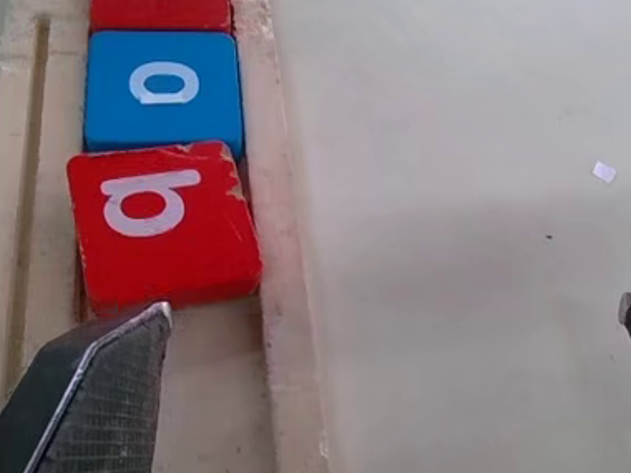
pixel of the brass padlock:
No brass padlock in view.
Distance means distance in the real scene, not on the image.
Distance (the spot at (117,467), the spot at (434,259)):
0.08 m.
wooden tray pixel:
(299,438)
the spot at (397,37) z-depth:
0.17 m.
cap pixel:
Not in the image.
